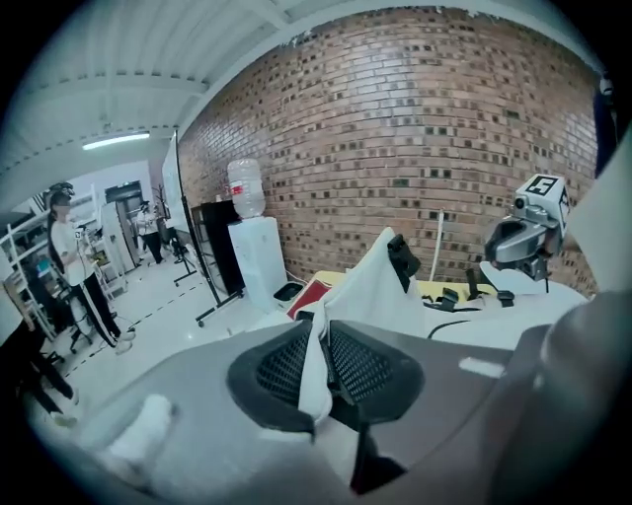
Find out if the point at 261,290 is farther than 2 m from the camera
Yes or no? No
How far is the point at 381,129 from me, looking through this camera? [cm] Approx. 68.4 cm
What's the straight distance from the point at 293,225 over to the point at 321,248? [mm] Approx. 307 mm
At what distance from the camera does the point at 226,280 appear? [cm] Approx. 144.9 cm
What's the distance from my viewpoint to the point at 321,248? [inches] Approx. 47.1 in
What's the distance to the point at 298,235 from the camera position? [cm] Approx. 125.7 cm
